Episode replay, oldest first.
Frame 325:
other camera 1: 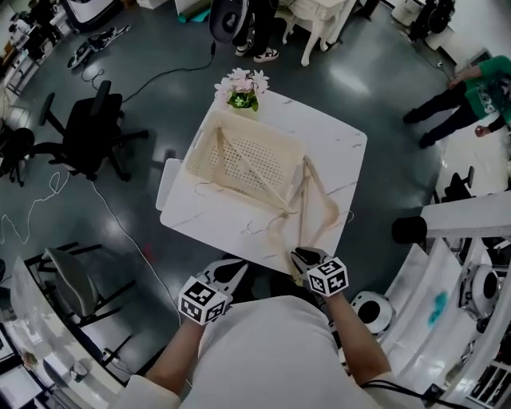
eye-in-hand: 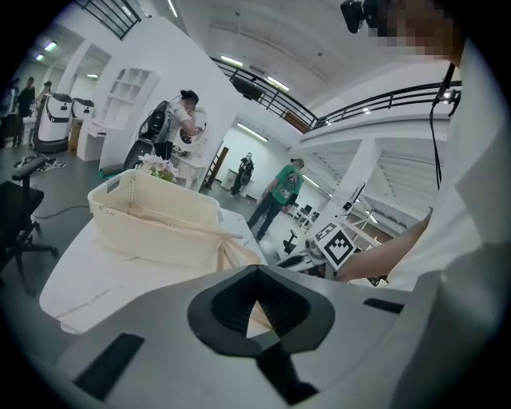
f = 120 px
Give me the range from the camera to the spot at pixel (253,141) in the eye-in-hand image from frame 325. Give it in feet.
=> 12.7
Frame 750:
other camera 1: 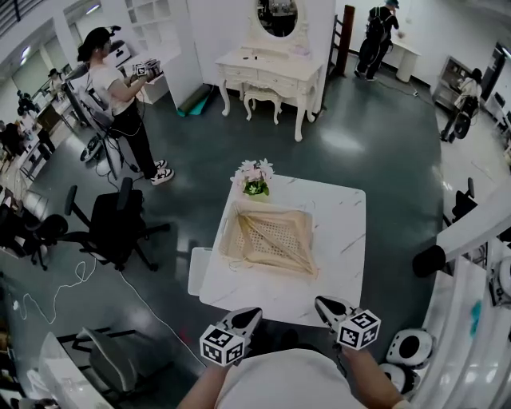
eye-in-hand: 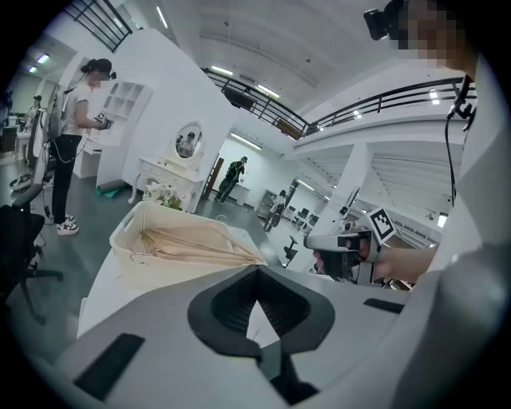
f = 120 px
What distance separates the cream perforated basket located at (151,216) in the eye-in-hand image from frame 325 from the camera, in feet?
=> 0.7
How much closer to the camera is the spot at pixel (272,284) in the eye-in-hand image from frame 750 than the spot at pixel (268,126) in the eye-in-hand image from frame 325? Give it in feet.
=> 10.1
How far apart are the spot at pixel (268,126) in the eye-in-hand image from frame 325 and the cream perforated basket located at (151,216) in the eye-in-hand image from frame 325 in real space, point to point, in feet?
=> 12.7
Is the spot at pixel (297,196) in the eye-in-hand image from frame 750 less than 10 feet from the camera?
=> no
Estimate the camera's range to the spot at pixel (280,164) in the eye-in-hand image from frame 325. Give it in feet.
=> 14.3
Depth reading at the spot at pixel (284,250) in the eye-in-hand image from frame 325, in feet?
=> 7.2
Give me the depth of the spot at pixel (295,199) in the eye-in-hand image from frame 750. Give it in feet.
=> 16.0
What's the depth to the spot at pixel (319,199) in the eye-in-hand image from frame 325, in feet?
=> 15.7
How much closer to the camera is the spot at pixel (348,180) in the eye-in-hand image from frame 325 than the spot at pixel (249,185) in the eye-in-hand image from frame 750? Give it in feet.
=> 10.0
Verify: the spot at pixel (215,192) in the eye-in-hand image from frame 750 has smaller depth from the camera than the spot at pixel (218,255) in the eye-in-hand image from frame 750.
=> no
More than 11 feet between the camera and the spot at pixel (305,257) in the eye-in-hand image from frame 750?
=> no
